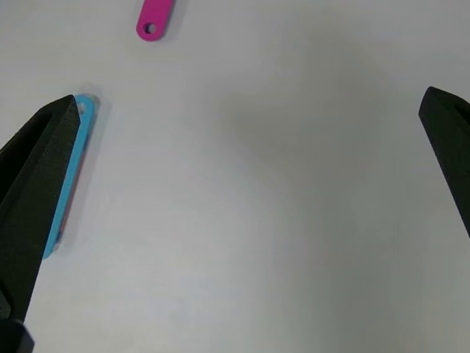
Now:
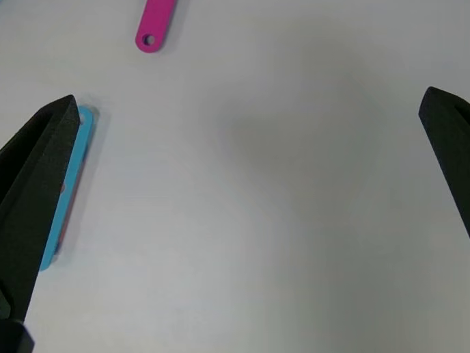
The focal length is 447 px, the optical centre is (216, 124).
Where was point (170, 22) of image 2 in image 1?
[171, 10]
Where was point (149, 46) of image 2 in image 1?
[151, 34]
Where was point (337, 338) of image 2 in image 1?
[337, 327]
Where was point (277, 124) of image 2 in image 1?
[279, 114]
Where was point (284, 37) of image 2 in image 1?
[286, 26]
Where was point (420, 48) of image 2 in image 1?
[423, 39]
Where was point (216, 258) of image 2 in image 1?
[217, 248]
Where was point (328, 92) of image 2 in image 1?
[330, 82]
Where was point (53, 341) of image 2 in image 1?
[55, 329]
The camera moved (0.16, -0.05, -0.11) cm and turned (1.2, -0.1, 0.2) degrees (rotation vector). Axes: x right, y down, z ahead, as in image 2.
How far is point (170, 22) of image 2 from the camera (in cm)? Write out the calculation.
Same point in image 1: (171, 10)
Lens distortion: small
With the camera's turn undone = (171, 10) rotated by (-1.2, 0.1, -0.2) degrees = (172, 20)
Disparity in x = 172 - 170 = 2 px, too small to triangulate
Depth by eye ~ 34.5 cm
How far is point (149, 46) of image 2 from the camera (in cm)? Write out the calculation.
Same point in image 1: (151, 34)
Lens distortion: small
With the camera's turn undone = (151, 34) rotated by (-1.2, 0.1, -0.2) degrees = (152, 44)
Disparity in x = 152 - 149 = 3 px, too small to triangulate
Depth by eye ~ 33.0 cm
